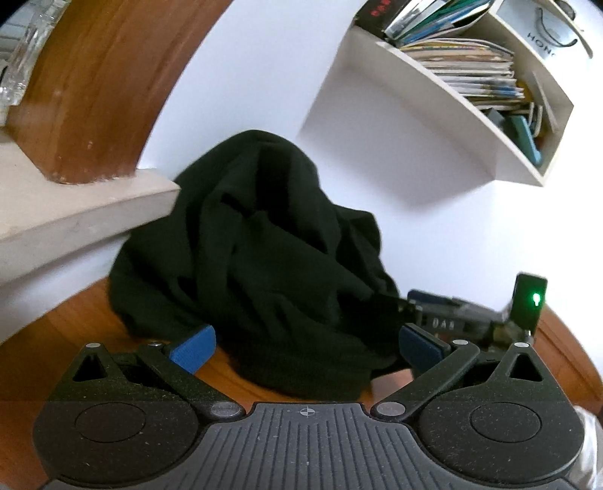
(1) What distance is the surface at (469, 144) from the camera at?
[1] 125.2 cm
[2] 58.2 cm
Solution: 2
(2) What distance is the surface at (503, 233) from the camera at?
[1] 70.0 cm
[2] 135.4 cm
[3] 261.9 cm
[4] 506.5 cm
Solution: 1
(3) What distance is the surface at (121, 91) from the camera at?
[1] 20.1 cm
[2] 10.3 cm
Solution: 2
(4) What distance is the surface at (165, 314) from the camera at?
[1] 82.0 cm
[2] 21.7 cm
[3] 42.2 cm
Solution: 2
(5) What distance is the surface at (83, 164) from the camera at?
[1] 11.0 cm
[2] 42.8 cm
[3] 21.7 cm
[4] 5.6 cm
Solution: 1
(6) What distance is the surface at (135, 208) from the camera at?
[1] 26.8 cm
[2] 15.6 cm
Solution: 2
